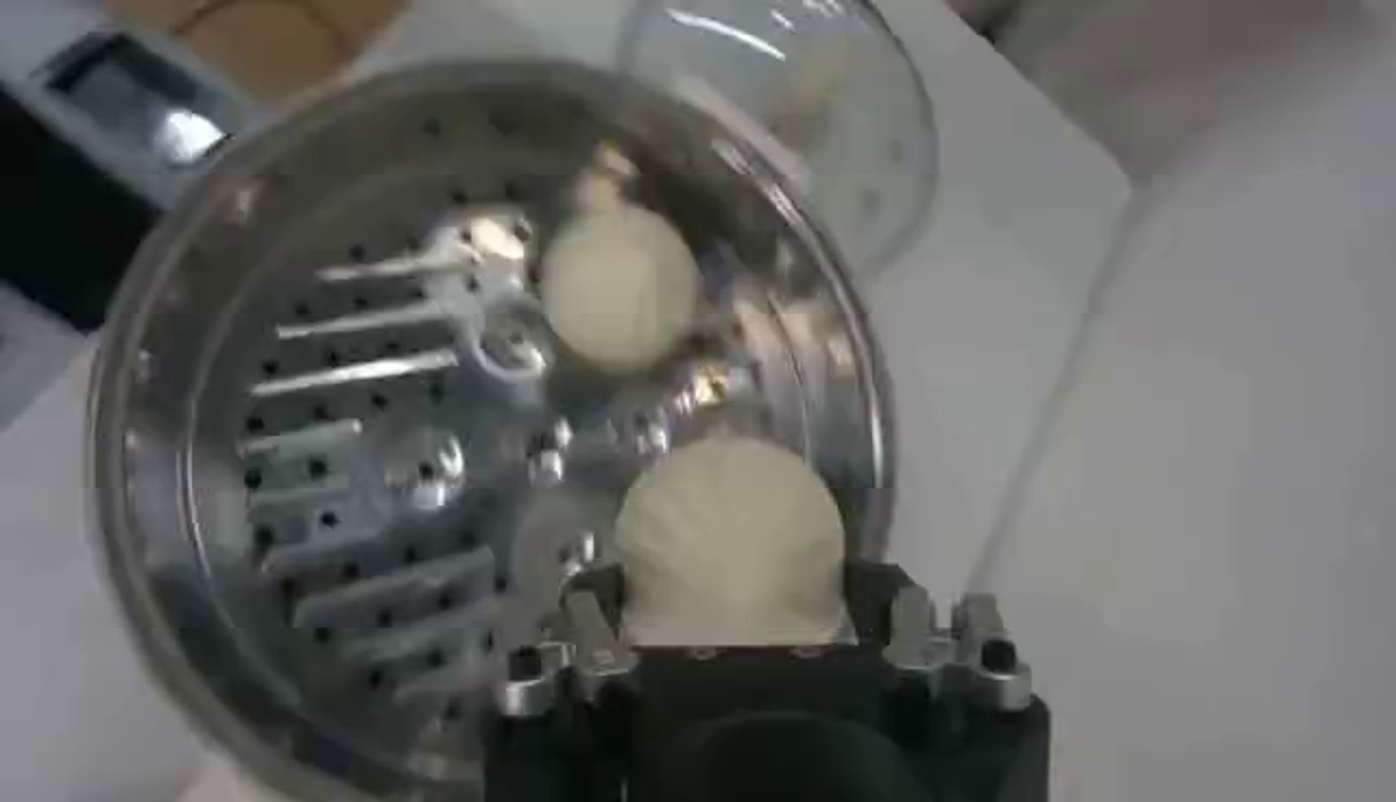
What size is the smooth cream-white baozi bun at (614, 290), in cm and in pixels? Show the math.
Actual span ≈ 7.1 cm
Endpoints: (564, 341), (675, 230)
Apparent span = √((675 - 564)² + (341 - 230)²) = 157 px
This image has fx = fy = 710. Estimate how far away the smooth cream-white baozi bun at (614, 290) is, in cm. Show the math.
Distance = focal length × actual span / apparent span = 710 × 7.1 / 157 = 32.1 cm
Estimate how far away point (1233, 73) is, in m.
0.703
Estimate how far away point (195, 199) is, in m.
0.241
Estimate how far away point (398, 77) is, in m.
0.268
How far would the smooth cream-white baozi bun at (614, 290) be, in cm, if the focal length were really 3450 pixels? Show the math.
Distance = focal length × actual span / apparent span = 3450 × 7.1 / 157 = 156.0 cm
